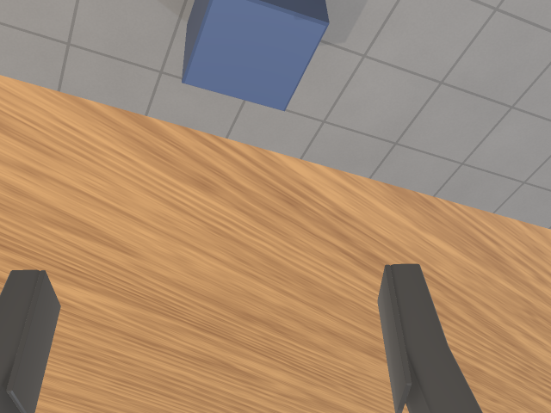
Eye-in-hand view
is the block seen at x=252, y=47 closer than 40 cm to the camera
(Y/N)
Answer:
Y
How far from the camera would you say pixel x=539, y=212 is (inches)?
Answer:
12.6 in
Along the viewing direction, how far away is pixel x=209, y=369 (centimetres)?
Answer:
43.6 cm
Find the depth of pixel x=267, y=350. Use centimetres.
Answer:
41.9 cm
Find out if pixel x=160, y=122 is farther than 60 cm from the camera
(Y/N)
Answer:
N
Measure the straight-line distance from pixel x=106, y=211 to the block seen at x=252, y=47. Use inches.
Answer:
5.7 in
